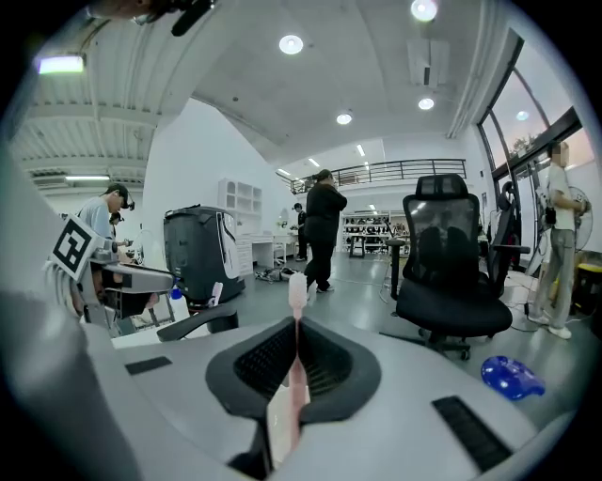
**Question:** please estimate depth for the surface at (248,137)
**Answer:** The z-distance from the camera to the surface at (248,137) is 5.361 m.

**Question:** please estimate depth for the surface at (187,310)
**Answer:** The z-distance from the camera to the surface at (187,310) is 0.302 m.

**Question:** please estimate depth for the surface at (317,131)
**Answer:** The z-distance from the camera to the surface at (317,131) is 4.925 m.

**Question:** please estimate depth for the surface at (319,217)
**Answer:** The z-distance from the camera to the surface at (319,217) is 1.515 m.

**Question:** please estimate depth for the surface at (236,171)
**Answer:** The z-distance from the camera to the surface at (236,171) is 2.681 m.

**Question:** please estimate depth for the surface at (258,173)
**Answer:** The z-distance from the camera to the surface at (258,173) is 3.182 m.

